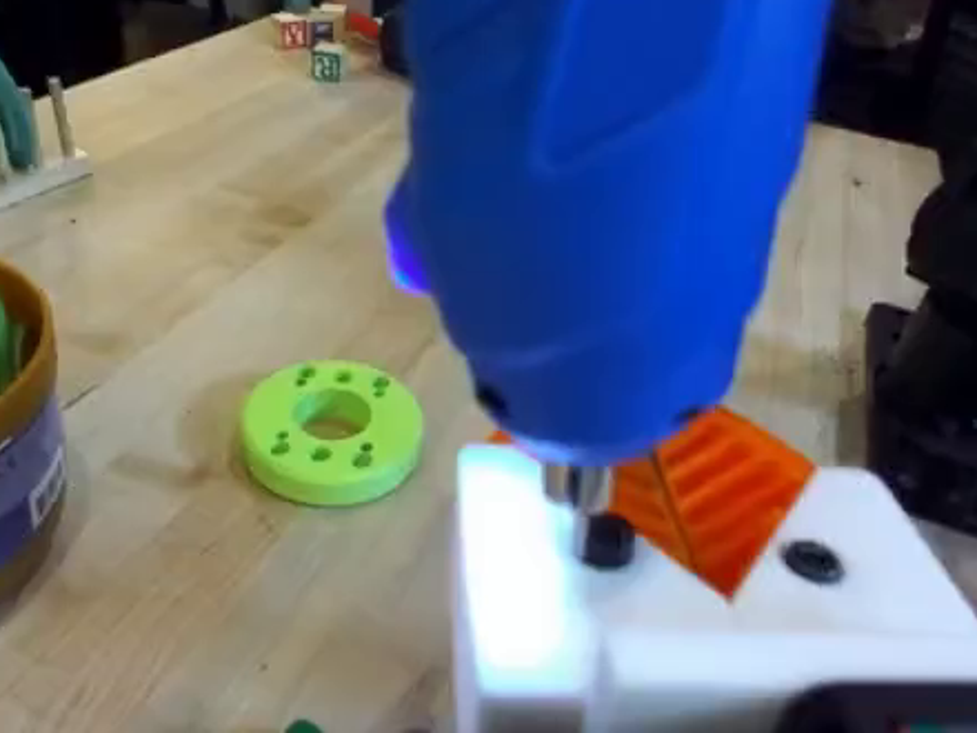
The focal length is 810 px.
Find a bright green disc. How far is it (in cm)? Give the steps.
Pixel: (331, 427)
Opposite edges: (240, 433), (420, 433)
Size in pixels = 420 - 240 = 180 px
Physical size ~ 8.4 cm
Depth = focal length * physical size / size in pixels = 810 * 8.4 / 180 = 37.8 cm
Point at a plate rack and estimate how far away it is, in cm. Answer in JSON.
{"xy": [5, 194], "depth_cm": 55.2}
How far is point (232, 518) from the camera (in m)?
0.36
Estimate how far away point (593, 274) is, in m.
0.11
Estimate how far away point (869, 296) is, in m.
0.58
